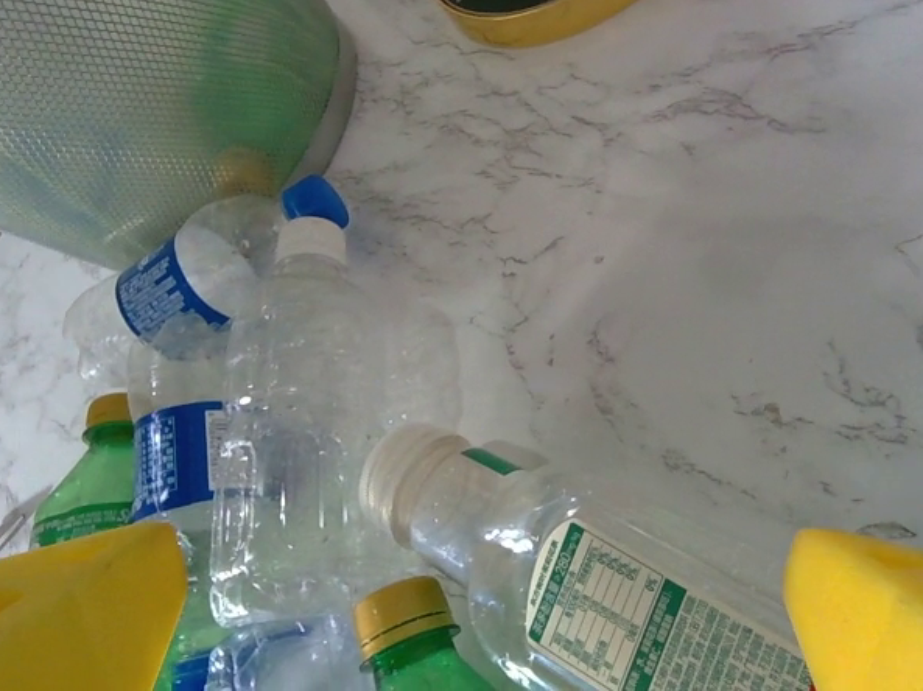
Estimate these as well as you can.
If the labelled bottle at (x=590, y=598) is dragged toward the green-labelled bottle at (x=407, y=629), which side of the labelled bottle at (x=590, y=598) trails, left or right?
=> Right
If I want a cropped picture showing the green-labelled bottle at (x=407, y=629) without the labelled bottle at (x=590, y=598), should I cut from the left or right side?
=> Right
